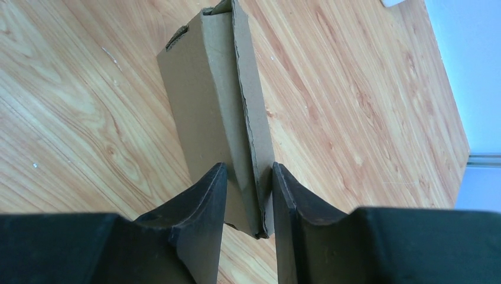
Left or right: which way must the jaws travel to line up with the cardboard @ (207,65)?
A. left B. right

A.

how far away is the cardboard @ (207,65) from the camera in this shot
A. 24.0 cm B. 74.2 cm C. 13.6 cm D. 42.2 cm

C.

